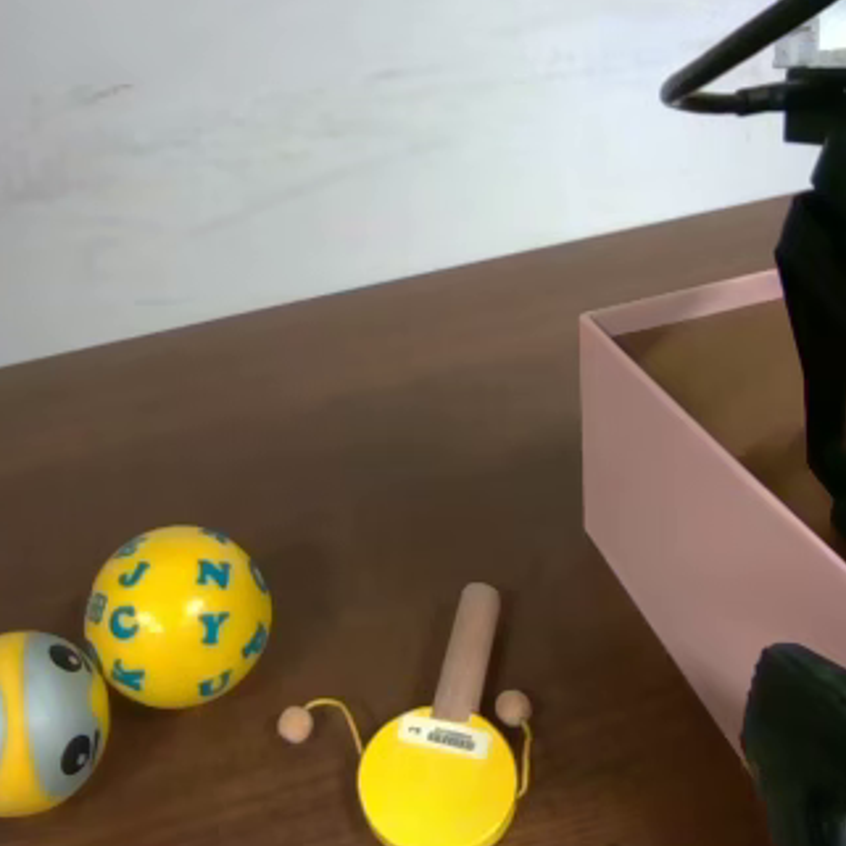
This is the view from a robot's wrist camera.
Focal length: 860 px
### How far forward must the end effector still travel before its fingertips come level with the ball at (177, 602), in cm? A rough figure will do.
15 cm

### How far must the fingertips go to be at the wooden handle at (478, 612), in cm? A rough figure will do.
23 cm

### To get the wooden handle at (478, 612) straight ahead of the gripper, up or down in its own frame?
down

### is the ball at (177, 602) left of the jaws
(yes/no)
yes

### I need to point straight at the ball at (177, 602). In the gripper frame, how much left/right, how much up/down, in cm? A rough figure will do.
left: 6 cm, down: 11 cm

